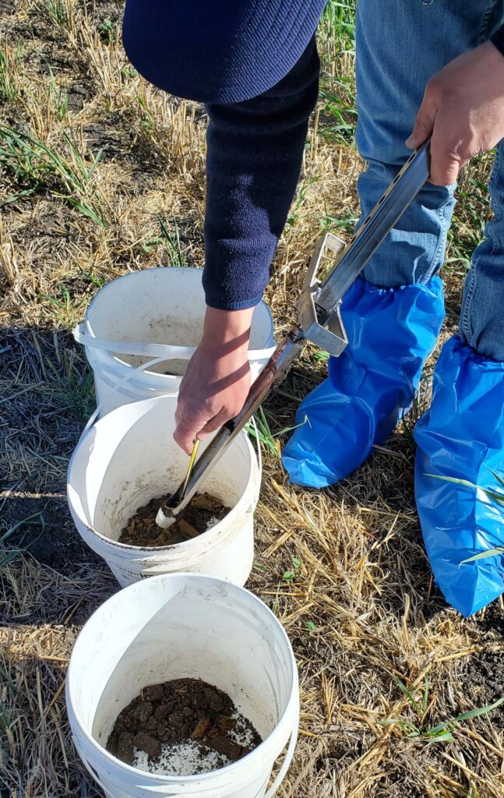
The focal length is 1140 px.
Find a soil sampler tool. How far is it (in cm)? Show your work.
Position in the image: (312, 315)
Edges: (163, 526), (428, 139)
Size in pixels = sqrt((428 - 163)^2 + (526 - 139)^2) = 469 px
Actual size ≈ 54.7 cm
Distance = focal length * actual size / size in pixels = 1140 * 54.7 / 469 = 133.0 cm
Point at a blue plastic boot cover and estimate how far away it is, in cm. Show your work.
Position in the image: (365, 379)
Edges: (304, 485), (434, 277)
Size in pixels = sqrt((434 - 304)^2 + (485 - 277)^2) = 245 px
Actual size ≈ 40.0 cm
Distance = focal length * actual size / size in pixels = 1140 * 40.0 / 245 = 186.1 cm
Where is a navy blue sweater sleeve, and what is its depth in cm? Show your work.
Position in the image: (254, 181)
Edges: (220, 308), (313, 37)
Size in pixels = sqrt((313 - 220)^2 + (308 - 37)^2) = 287 px
Actual size ≈ 33.5 cm
Distance = focal length * actual size / size in pixels = 1140 * 33.5 / 287 = 133.1 cm
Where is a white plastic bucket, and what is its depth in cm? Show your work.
Position in the image: (154, 333)
Edges: (86, 351), (266, 306)
Size in pixels = sqrt((266 - 86)^2 + (351 - 306)^2) = 186 px
Actual size ≈ 30.7 cm
Distance = focal length * actual size / size in pixels = 1140 * 30.7 / 186 = 188.2 cm
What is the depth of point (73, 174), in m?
2.18
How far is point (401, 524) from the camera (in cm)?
180.8
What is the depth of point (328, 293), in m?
1.32
